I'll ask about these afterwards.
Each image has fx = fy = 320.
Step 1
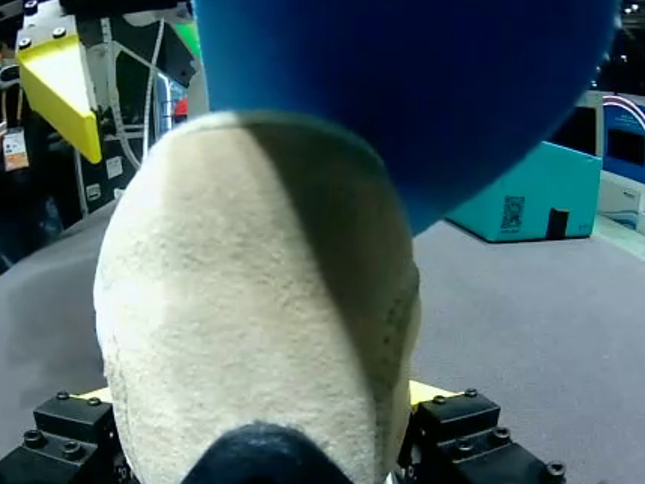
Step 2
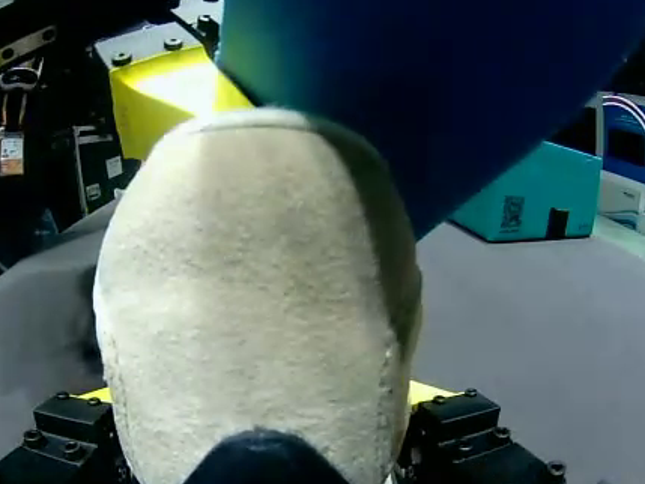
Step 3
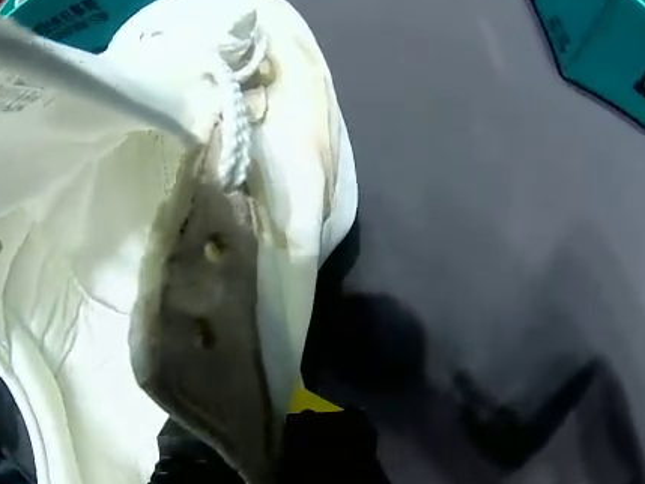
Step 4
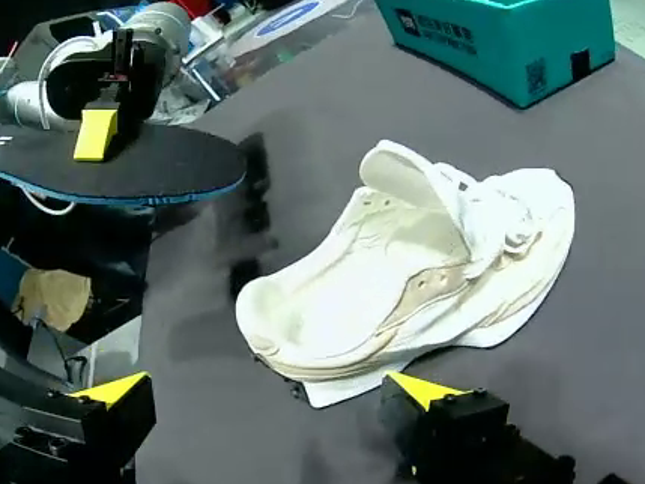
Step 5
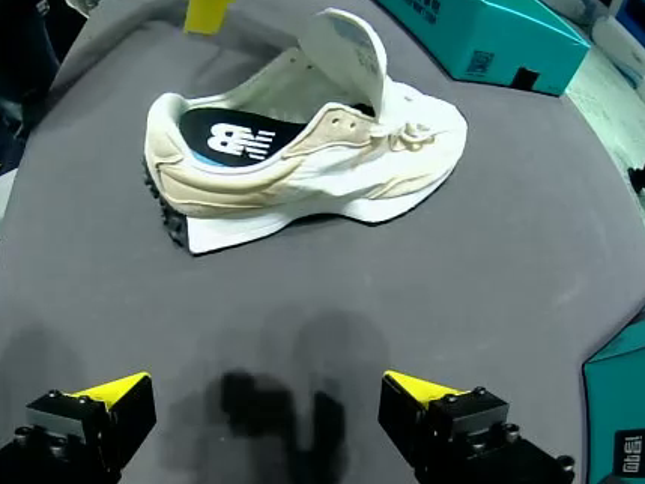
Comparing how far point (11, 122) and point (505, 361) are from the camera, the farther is point (11, 122).
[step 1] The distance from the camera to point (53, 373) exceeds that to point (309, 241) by 0.074 m.
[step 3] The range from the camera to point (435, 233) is 0.210 m.
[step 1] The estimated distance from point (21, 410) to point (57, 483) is 0.134 m.
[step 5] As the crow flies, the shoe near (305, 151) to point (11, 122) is 1.278 m.
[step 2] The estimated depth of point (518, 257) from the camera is 0.329 m.
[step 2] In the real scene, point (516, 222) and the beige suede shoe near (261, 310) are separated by 0.421 m, point to point.
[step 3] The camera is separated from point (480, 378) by 0.188 m.
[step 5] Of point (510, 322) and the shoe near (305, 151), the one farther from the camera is point (510, 322).
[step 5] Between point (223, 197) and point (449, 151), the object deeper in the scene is point (449, 151).
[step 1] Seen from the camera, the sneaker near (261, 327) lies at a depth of 0.051 m.
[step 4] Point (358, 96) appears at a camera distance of 0.505 m.
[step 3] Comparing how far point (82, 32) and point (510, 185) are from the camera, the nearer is point (510, 185).
